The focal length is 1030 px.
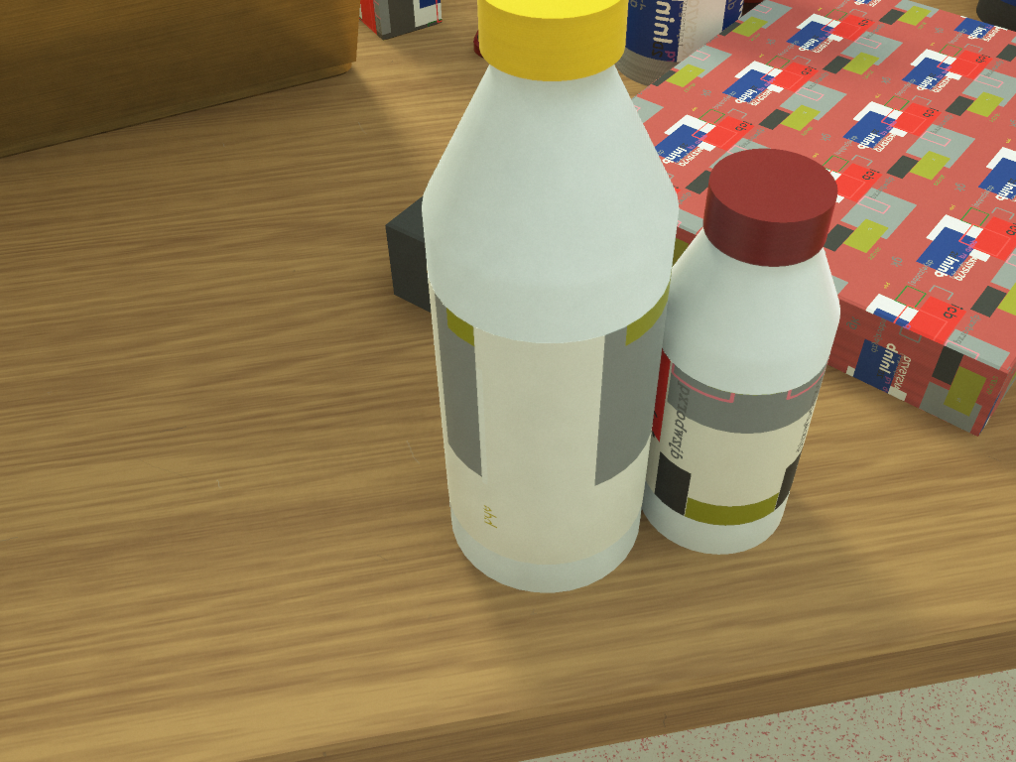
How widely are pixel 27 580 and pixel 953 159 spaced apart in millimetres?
364

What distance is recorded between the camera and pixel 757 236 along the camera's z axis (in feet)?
0.78

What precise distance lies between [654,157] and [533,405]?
0.211 feet

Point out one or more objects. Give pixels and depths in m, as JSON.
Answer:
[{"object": "bottle", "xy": [742, 353], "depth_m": 0.255}]

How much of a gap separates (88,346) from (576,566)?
20.6 cm

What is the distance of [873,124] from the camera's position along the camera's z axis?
42.0 cm

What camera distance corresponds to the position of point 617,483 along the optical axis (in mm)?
279

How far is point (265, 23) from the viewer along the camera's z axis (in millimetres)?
458

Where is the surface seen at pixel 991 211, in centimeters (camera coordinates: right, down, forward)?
(17.8, -6.2, 37.9)

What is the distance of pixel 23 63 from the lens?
42.1 centimetres

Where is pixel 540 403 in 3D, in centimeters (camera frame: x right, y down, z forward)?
(0.8, 0.5, 24.6)

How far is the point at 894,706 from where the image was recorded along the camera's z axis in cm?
116.7

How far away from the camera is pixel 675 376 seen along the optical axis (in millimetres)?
273

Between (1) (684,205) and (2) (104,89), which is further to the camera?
(2) (104,89)

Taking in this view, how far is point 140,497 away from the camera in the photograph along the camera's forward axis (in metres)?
0.33

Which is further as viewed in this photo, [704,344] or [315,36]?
[315,36]

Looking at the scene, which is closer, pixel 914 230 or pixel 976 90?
pixel 914 230

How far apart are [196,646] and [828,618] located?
183 millimetres
